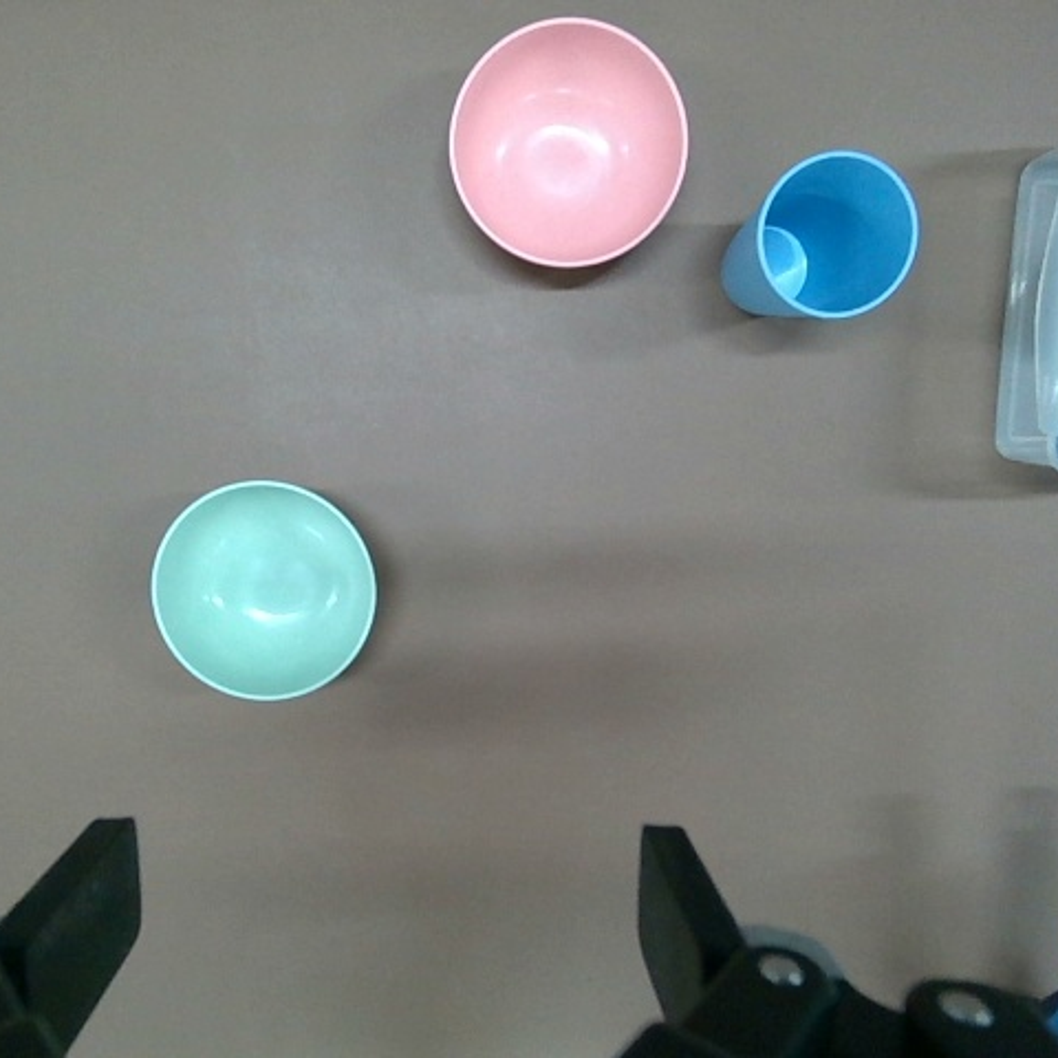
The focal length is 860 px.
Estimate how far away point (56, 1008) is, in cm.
11.9
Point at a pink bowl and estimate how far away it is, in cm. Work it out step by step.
Location: (567, 144)
Edges: (450, 142), (686, 142)
Size in the image = 686 − 450 = 236 px
True size ≈ 13.6 cm
Depth = focal length × true size / size in the image = 860 × 13.6 / 236 = 49.6 cm
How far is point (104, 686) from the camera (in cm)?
57.8
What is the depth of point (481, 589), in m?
0.569
